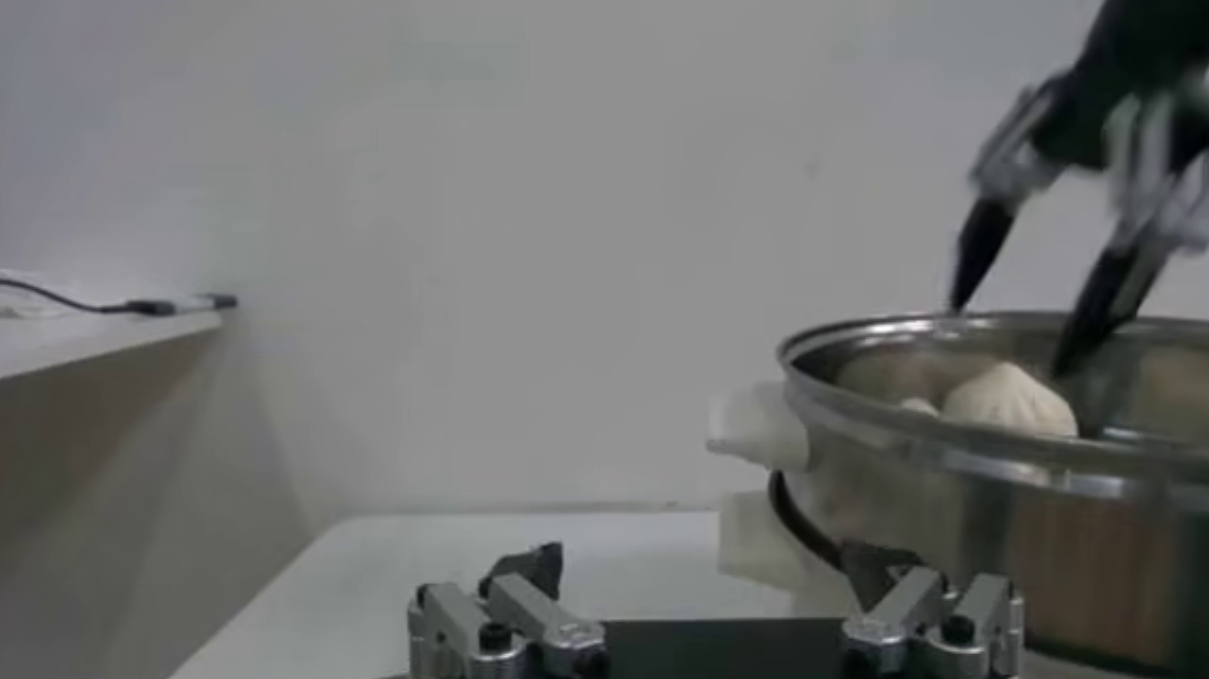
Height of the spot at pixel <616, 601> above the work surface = 0.0 centimeters
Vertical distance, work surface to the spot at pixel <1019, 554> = 18.2 centimeters
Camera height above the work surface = 29.2 centimeters
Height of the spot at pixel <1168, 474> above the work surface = 21.6 centimeters
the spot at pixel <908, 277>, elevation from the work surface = 22.5 centimeters
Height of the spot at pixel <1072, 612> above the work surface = 16.6 centimeters
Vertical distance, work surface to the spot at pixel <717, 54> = 41.9 centimeters
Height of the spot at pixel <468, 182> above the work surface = 31.6 centimeters
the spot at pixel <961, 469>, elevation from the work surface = 20.7 centimeters
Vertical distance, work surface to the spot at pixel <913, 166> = 32.4 centimeters
